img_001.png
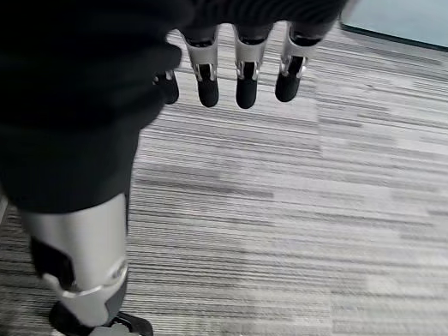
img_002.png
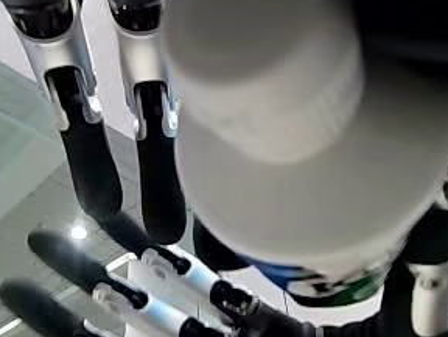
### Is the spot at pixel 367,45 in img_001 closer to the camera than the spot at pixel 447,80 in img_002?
no

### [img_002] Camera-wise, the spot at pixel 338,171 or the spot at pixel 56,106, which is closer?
the spot at pixel 338,171

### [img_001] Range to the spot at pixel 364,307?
~21.9 inches

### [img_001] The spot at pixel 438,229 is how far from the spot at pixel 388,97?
~14.5 inches

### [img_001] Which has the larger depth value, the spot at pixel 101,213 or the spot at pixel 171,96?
the spot at pixel 171,96

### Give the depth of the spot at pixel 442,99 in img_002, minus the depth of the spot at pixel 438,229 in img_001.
-22.7 inches

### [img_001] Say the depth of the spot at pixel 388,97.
~29.8 inches

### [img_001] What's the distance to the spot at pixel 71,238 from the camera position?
~2.6 inches

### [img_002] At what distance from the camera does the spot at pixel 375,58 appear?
~2.6 inches

